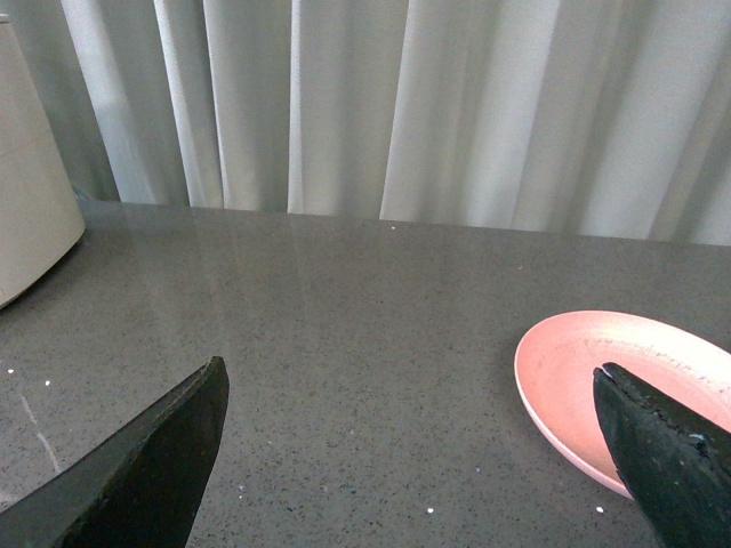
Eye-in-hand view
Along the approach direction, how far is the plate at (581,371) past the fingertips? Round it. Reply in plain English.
Along the tool axis, the plate at (581,371) sits beyond the tool tip by 10 inches.
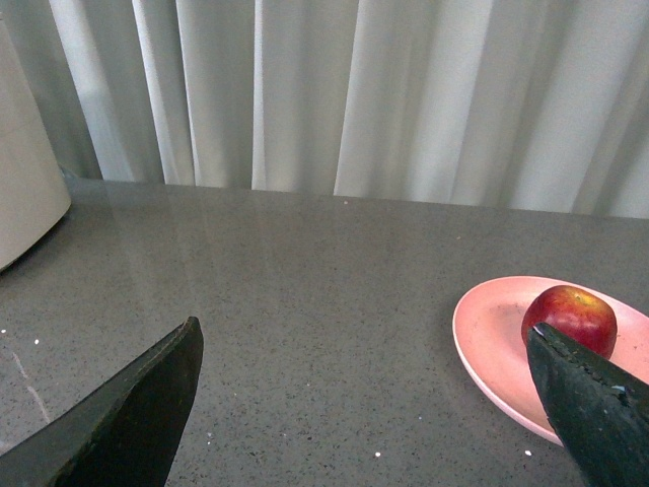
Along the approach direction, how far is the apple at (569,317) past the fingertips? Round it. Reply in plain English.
Along the tool axis, the apple at (569,317) sits beyond the tool tip by 8 inches.
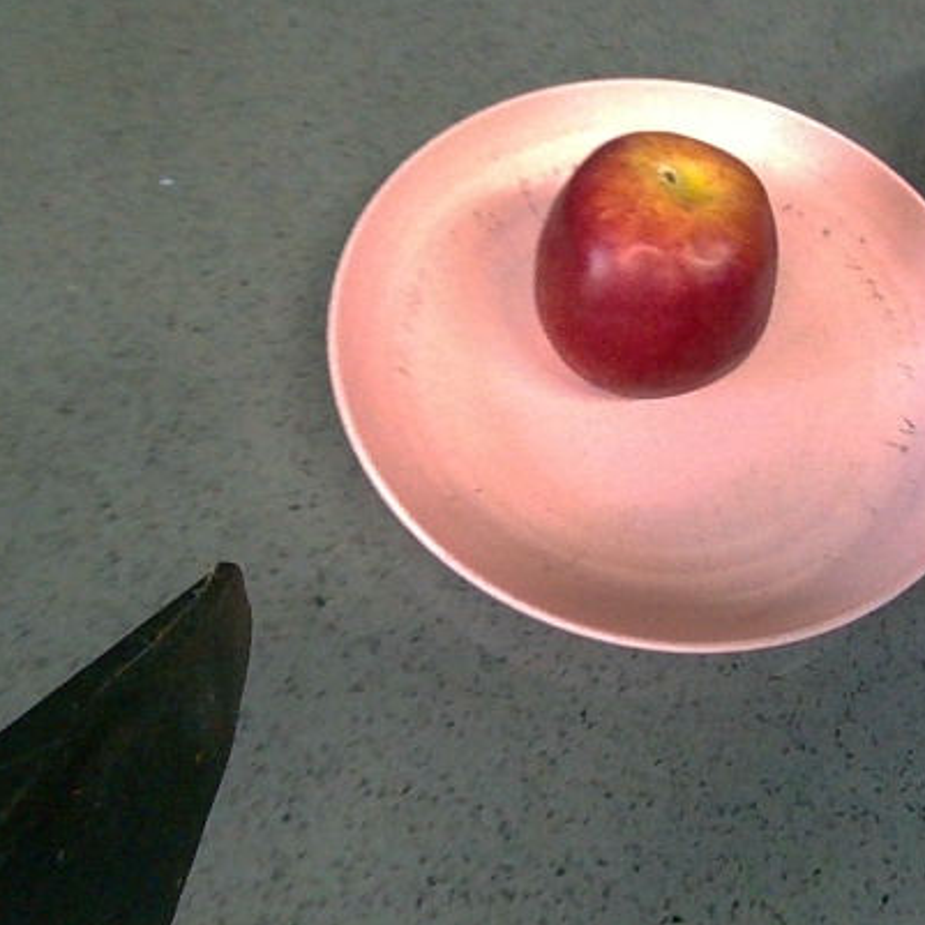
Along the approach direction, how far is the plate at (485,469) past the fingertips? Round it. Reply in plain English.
Along the tool axis, the plate at (485,469) sits beyond the tool tip by 7 inches.
